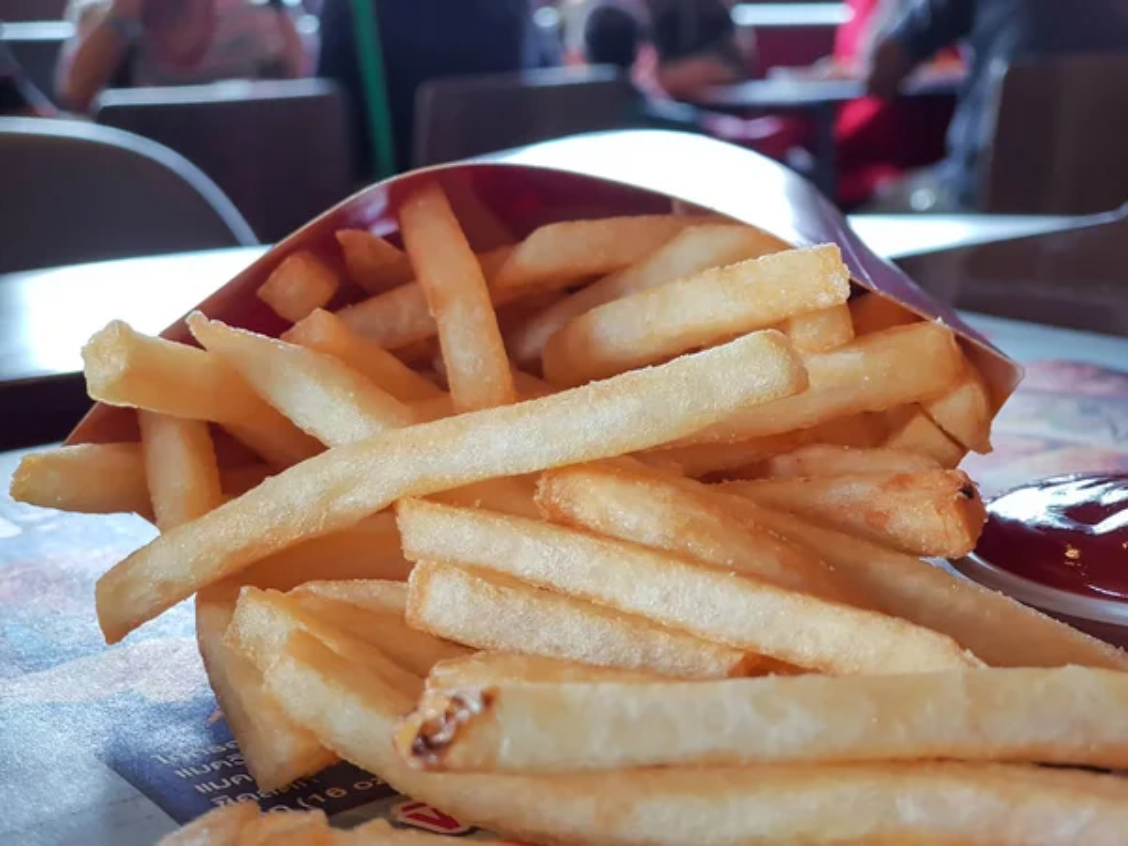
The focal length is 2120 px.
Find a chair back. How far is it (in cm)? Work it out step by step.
Position in the image: (250, 141)
Edges: (102, 94), (352, 173)
Apparent size = sqrt((352 - 102)**2 + (173 - 94)**2) = 262 px
Actual size ~ 41.0 cm
Depth = focal length * actual size / apparent size = 2120 * 41.0 / 262 = 331.8 cm
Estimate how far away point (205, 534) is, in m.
1.111
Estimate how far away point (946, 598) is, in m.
1.099
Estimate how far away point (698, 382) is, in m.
1.071
